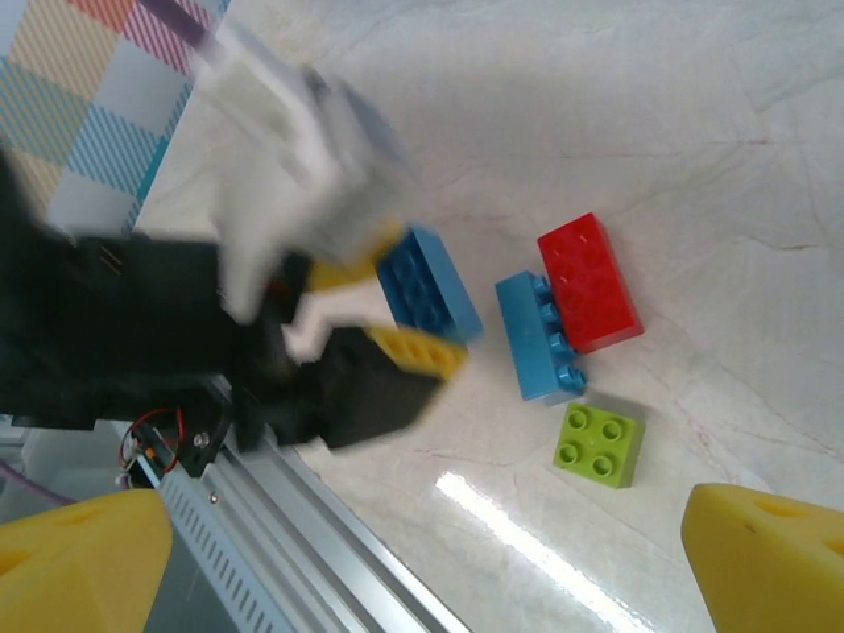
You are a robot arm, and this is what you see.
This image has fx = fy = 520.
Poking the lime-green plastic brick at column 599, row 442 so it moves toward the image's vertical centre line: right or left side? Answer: right
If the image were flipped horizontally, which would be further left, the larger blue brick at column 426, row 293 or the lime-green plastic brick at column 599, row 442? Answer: the lime-green plastic brick
